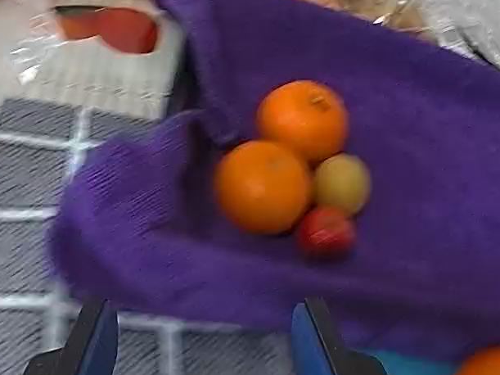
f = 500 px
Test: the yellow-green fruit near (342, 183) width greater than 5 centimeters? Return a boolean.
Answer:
false
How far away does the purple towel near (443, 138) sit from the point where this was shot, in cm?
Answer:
Roughly 29.1 centimeters from the viewpoint.
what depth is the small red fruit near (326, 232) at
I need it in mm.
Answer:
Estimated at 197 millimeters.
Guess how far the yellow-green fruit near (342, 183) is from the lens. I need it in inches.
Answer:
Its depth is about 8.3 inches.
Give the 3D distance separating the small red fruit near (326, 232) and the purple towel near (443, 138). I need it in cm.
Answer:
I get 14.6 centimeters.
